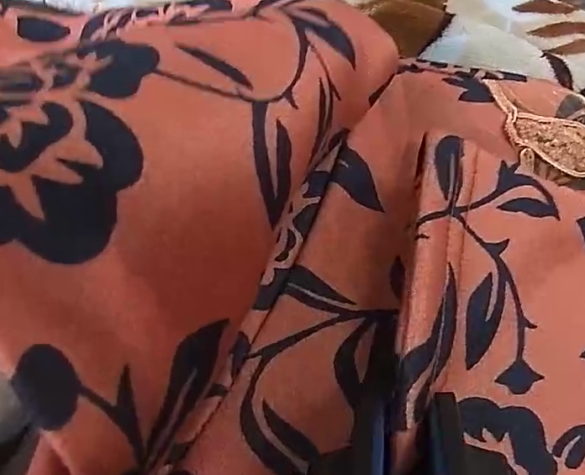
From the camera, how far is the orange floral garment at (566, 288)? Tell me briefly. Approximately 14.8 centimeters.
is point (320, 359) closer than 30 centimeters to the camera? Yes.
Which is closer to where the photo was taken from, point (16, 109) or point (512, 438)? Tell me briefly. Point (16, 109), by the look of it.
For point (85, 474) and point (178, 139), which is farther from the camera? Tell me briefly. point (178, 139)
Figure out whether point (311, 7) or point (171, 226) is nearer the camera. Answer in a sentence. That's point (171, 226).
